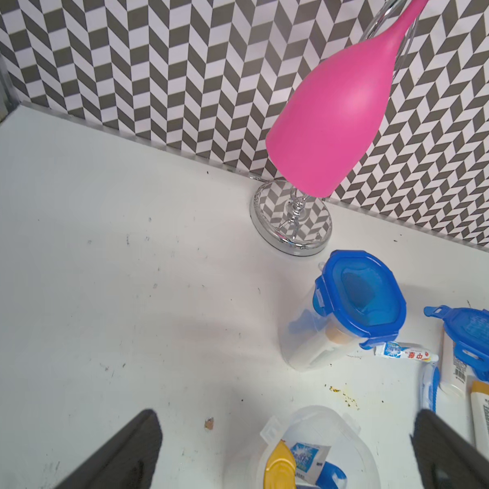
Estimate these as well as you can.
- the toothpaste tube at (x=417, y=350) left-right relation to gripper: right
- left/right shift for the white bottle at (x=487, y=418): right: 295 mm
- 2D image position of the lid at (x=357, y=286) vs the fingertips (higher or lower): higher
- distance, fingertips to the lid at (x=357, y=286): 179 mm
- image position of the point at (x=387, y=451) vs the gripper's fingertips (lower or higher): lower
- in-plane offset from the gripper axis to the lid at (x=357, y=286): right: 76 mm, then down: 45 mm
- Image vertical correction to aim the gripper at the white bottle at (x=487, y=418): down
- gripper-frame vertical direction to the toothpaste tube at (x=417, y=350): down
